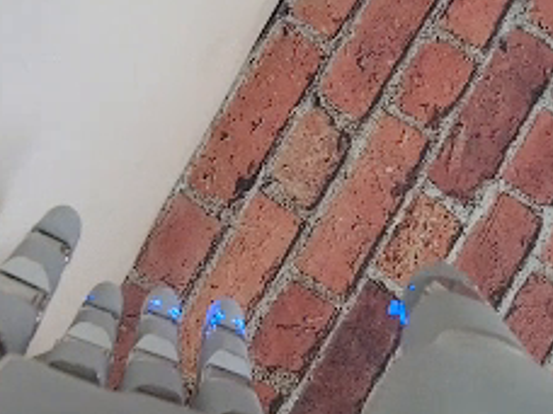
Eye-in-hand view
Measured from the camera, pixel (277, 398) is 526 mm away.
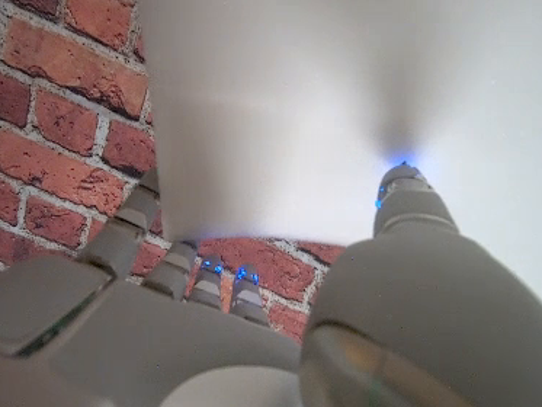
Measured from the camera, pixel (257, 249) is 448 mm away.
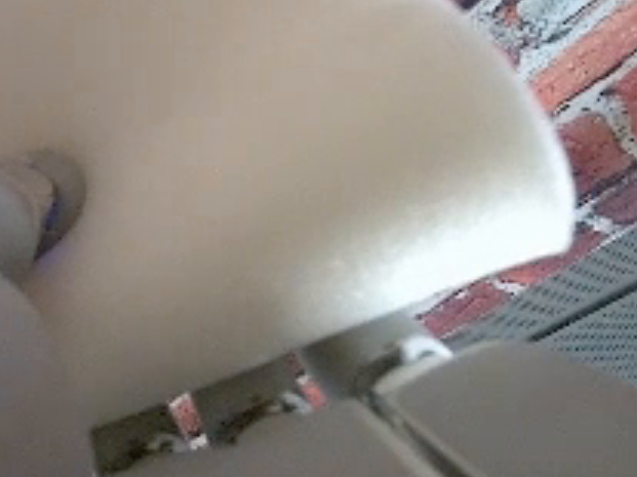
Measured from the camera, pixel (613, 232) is 709 mm away.
